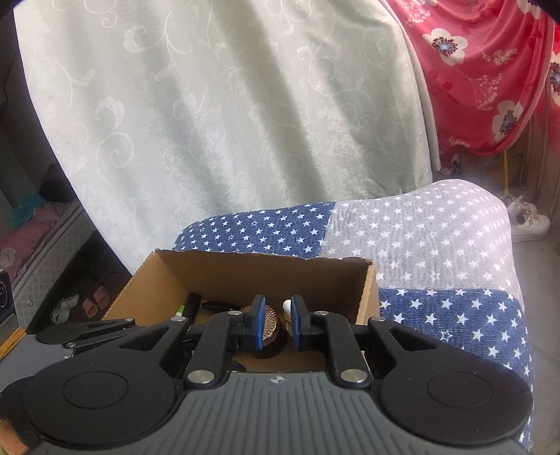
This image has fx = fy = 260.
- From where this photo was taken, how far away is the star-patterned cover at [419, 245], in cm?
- 32.6 centimetres
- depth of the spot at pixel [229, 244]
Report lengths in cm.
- 48.9 centimetres
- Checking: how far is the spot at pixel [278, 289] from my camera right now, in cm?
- 28.0 centimetres
